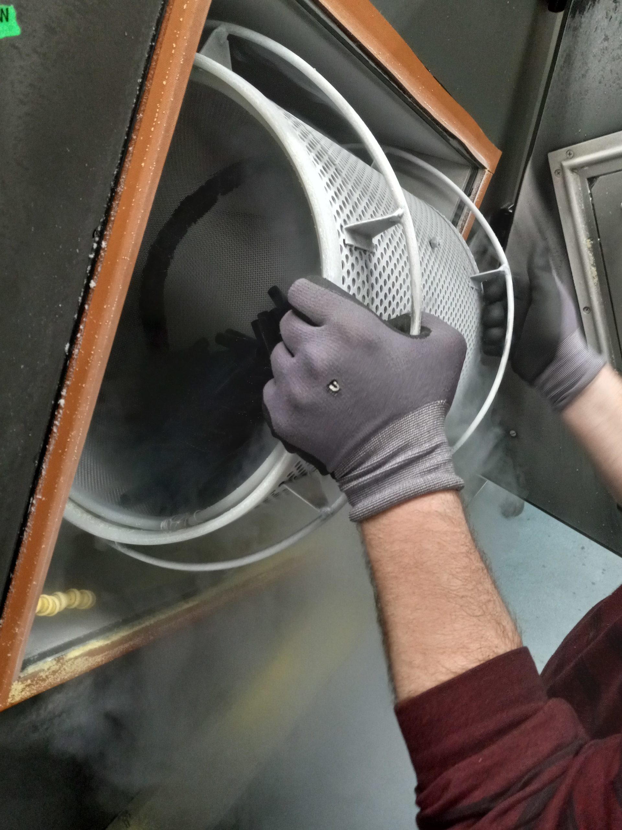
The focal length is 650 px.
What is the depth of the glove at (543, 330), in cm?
72.5
